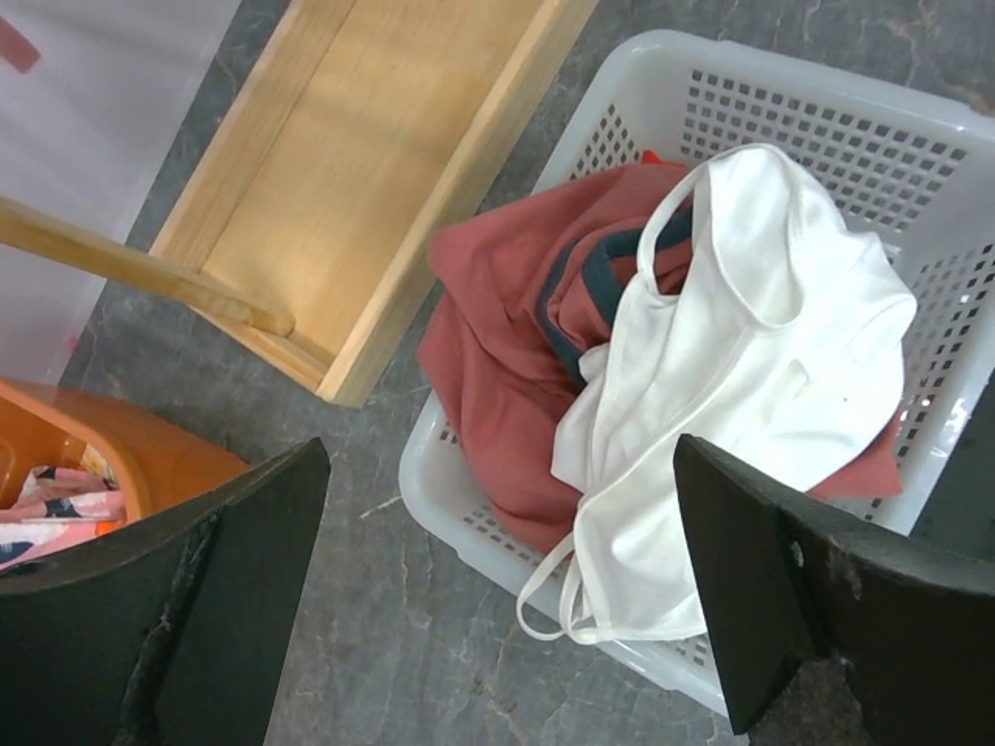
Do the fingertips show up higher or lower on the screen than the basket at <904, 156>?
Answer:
lower
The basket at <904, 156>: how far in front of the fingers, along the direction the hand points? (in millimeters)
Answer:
247
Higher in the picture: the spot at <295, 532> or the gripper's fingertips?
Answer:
the gripper's fingertips
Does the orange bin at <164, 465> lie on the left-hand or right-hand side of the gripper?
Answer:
left
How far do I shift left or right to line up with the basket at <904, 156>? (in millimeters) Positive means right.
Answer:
238
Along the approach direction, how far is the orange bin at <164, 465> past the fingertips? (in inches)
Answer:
5.3
